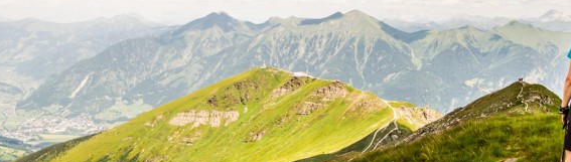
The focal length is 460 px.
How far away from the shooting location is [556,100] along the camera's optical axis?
145ft

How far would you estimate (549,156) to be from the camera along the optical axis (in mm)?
10941

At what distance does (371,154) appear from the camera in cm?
1883

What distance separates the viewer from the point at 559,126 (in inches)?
536

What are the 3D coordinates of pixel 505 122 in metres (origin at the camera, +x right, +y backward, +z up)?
(7.98, -15.37, -1.49)

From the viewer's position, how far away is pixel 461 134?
14507mm

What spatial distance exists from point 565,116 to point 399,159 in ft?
20.0

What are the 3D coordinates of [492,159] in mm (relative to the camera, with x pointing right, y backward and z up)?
(5455, -11151, -2070)

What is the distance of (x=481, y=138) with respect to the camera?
13.3 m

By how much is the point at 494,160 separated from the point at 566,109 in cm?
382

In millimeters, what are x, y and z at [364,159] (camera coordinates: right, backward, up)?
(2957, -16682, -2926)

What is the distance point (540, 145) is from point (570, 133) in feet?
16.4

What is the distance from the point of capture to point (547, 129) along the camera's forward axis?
1347 cm

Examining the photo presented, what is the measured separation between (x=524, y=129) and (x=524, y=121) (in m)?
1.70

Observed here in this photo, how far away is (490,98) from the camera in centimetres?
6104

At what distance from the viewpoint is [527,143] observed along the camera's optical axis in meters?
12.3
